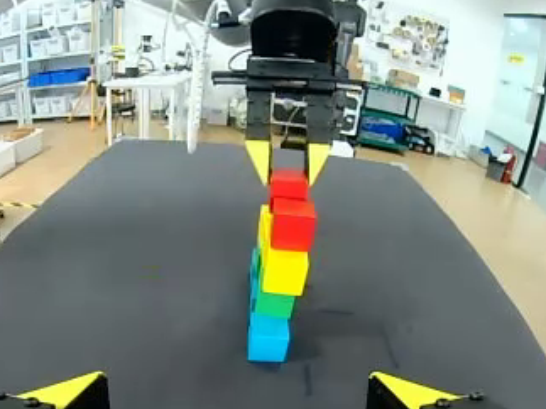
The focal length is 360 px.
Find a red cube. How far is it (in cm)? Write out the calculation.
Location: (291, 215)
Edges: (273, 224), (315, 224)
Span in the image = 315 − 273 = 42 px
True span ≈ 3.1 cm
Depth = focal length × true span ÷ span in the image = 360 × 3.1 ÷ 42 = 26.6 cm
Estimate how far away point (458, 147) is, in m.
4.334
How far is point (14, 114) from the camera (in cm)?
390.2
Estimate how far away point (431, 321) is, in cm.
34.2
